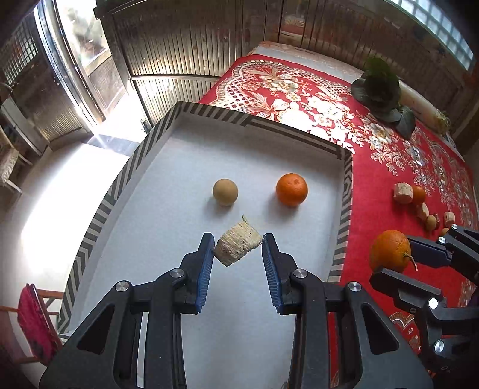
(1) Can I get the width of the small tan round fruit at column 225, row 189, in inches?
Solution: 0.9 inches.
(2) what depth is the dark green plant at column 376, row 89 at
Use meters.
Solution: 0.251 meters.
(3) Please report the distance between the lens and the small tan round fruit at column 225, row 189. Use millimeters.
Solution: 170 millimeters.
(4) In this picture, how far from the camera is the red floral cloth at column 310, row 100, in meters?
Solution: 0.268 meters.
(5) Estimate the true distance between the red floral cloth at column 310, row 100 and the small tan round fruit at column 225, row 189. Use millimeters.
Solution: 229 millimeters.
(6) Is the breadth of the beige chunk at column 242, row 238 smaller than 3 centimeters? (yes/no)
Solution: Yes.
